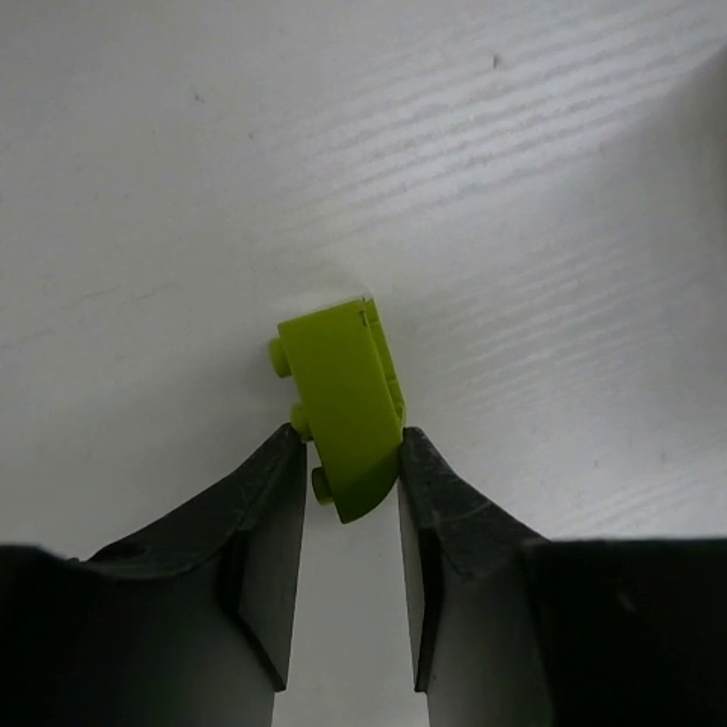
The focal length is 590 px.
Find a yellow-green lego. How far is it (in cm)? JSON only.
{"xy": [333, 349], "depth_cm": 12.5}
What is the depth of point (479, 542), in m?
0.075
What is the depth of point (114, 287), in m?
0.158
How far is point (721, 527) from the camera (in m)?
0.168
